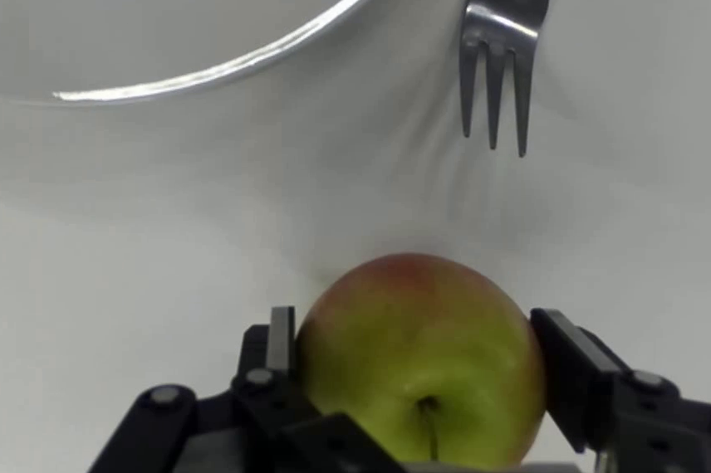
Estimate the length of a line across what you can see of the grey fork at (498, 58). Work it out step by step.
Physical size: about 2.4 cm
Edge pixels: (459, 52), (533, 64)
Apparent size = sqrt((533 - 459)^2 + (64 - 52)^2) = 75 px
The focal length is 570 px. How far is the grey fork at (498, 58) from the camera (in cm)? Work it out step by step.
Depth = focal length * physical size / apparent size = 570 * 2.4 / 75 = 18.2 cm
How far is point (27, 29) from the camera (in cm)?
16.4
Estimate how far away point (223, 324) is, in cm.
19.1
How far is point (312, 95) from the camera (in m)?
0.177
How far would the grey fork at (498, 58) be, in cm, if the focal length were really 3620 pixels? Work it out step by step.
Depth = focal length * physical size / apparent size = 3620 * 2.4 / 75 = 115.8 cm
